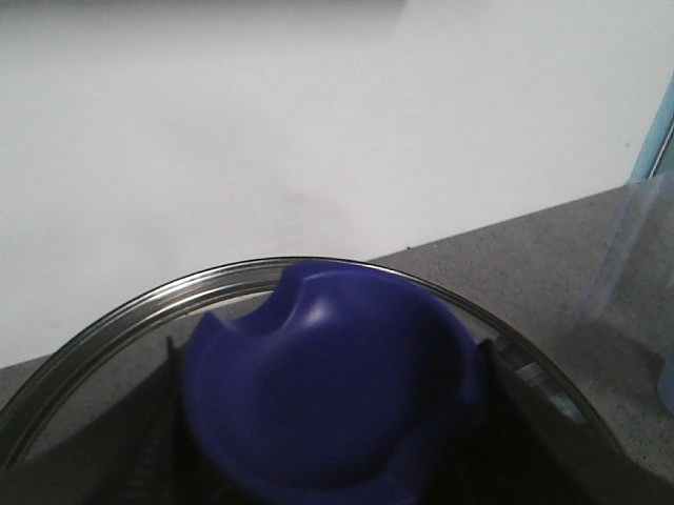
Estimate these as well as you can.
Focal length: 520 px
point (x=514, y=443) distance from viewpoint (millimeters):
83
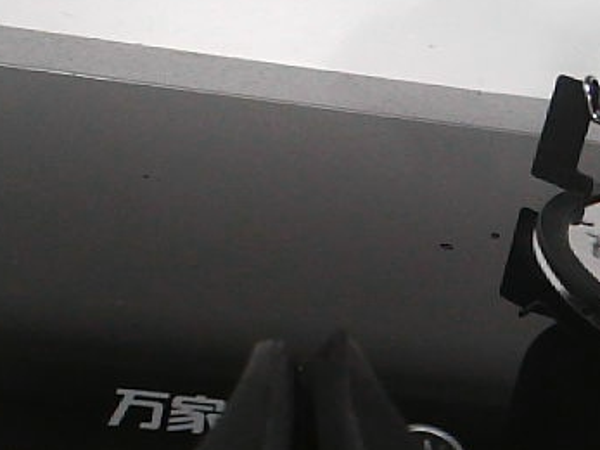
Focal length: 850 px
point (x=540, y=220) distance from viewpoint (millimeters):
356
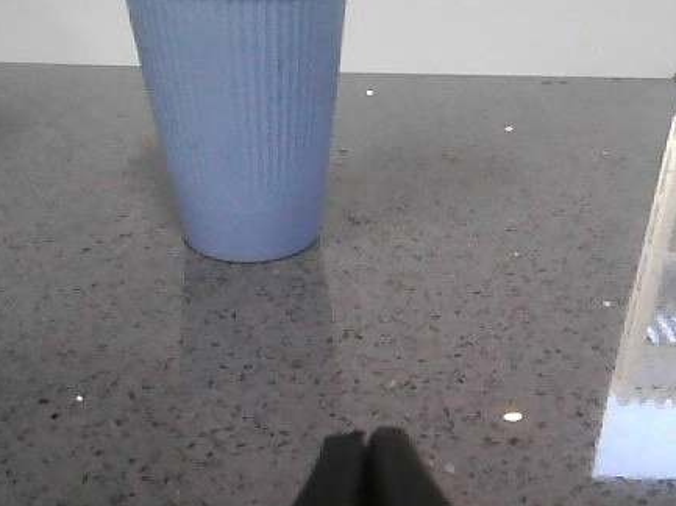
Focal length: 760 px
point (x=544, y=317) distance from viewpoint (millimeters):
272
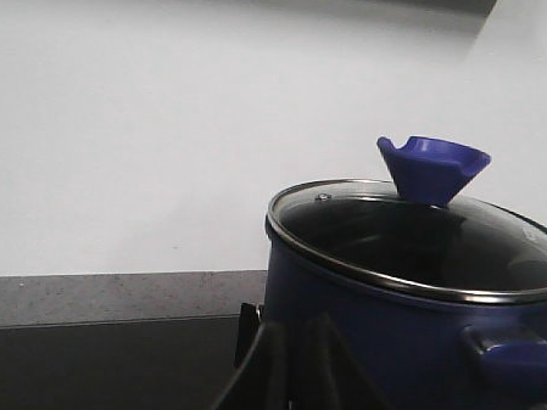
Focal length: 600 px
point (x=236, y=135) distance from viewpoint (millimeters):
554
